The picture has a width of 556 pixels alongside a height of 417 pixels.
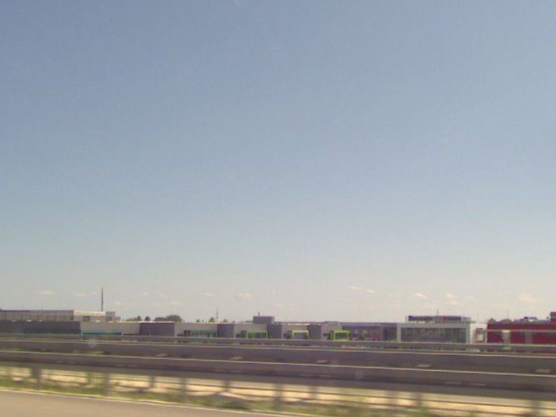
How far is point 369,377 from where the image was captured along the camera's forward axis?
986 cm

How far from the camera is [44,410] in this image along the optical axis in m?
10.8

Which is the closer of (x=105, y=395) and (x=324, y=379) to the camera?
(x=324, y=379)

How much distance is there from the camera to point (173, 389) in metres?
12.7

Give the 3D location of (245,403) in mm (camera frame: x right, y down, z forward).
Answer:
(-513, 3017, 11162)

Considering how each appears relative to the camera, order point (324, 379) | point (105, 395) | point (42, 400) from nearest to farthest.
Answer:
point (324, 379), point (42, 400), point (105, 395)

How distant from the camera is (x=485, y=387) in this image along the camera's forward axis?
8.88 m

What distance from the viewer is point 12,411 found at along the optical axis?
10.6 metres

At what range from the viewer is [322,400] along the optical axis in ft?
40.9

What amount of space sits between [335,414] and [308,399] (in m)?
1.77

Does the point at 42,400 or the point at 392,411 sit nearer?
the point at 392,411

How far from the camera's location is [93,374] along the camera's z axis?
14.2m

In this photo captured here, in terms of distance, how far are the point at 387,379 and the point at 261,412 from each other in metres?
2.22

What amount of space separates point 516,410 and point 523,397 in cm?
280

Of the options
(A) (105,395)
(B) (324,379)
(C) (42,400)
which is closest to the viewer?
(B) (324,379)

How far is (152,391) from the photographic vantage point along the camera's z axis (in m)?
14.1

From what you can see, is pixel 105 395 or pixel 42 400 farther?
pixel 105 395

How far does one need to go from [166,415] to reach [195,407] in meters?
1.09

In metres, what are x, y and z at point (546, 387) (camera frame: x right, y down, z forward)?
(3.33, 2.12, 8.42)

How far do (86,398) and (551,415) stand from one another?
7.83 metres

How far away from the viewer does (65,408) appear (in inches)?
431

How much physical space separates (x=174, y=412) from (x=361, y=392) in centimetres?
295

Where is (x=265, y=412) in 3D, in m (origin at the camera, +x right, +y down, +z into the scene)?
(-0.20, 3.05, 10.77)
